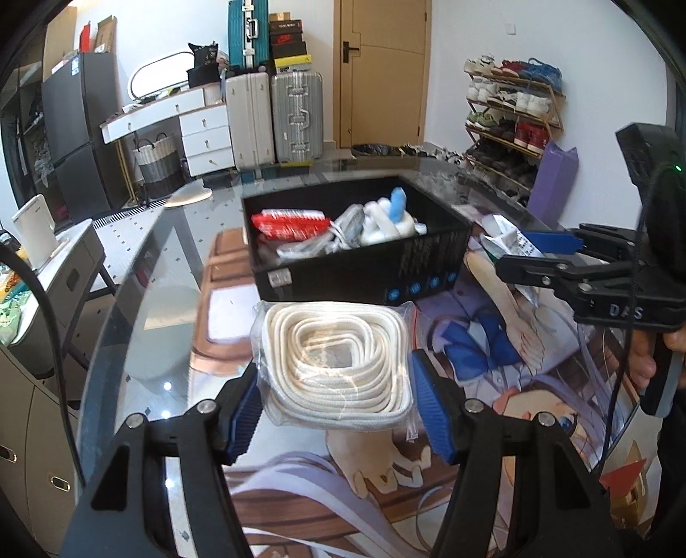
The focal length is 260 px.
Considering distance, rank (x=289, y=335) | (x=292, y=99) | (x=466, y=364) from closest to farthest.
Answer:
(x=289, y=335) → (x=466, y=364) → (x=292, y=99)

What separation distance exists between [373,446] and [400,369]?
0.07 meters

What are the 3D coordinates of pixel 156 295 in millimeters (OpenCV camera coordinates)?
(-204, 10, 238)

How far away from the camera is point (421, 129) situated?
2.27m

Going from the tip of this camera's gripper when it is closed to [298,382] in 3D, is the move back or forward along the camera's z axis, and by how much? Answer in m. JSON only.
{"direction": "back", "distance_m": 0.033}

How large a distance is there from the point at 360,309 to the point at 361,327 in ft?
0.04

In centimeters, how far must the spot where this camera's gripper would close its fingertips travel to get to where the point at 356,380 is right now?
2.9

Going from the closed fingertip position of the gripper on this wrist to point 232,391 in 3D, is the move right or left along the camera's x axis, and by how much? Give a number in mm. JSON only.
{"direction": "left", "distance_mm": 39}

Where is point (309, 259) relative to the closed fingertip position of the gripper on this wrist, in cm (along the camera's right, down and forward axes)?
(-1.9, -5.0, 2.7)

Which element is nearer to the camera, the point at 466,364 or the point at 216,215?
the point at 466,364

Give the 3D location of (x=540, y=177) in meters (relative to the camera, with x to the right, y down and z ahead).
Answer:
(1.056, -0.571, 1.016)

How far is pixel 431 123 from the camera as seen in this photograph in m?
2.14

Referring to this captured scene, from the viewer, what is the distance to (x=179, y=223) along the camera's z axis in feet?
1.18

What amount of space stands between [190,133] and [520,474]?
204.3 centimetres

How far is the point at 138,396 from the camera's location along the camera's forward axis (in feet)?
0.50

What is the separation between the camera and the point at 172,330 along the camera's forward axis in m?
0.20

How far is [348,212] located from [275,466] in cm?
20.0

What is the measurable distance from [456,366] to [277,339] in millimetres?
143

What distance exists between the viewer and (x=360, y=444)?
142mm

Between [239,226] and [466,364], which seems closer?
[466,364]

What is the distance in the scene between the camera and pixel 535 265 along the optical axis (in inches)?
5.14

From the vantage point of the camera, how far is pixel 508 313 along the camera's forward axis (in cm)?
22.1

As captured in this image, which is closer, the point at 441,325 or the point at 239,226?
the point at 441,325

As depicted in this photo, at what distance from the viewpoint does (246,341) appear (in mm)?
198

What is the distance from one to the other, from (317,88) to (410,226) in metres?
1.75

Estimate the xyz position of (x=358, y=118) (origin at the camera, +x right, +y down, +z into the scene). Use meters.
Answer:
(0.156, -1.541, 2.076)

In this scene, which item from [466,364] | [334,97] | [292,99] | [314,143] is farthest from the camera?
[334,97]
